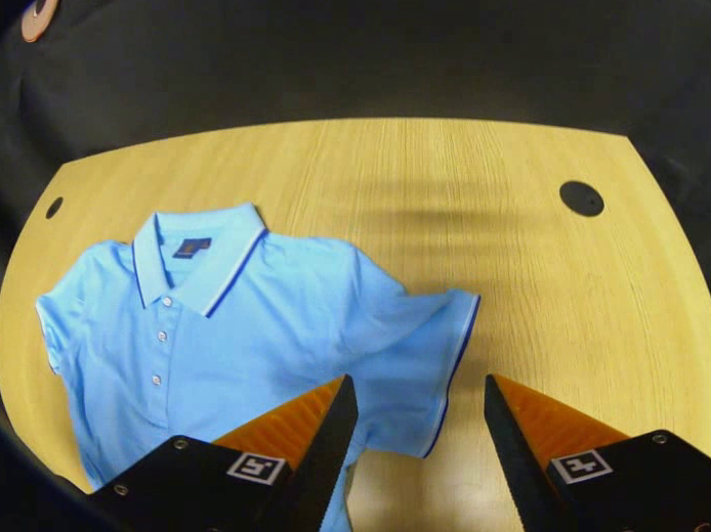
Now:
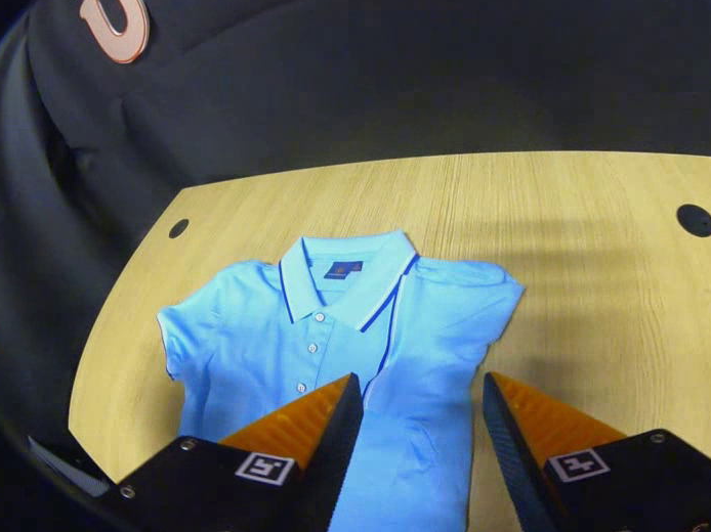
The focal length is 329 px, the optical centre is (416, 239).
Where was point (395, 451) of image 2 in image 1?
hidden
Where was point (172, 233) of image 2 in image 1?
[49, 214]
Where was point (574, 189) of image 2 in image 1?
[446, 162]
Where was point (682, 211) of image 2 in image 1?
[567, 188]
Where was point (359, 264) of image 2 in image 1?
[207, 241]
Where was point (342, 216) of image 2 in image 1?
[198, 188]
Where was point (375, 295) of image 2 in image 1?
[221, 275]
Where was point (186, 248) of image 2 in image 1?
[60, 229]
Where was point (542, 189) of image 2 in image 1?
[410, 160]
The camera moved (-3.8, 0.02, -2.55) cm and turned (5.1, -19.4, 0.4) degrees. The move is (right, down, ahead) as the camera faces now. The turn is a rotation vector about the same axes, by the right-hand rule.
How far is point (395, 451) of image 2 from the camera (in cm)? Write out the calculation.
In image 1: hidden, so can't triangulate
Depth ≈ 20.7 cm
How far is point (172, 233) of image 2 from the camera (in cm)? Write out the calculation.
In image 1: (49, 214)
Lens distortion: too large to triangulate
Depth ≈ 52.2 cm
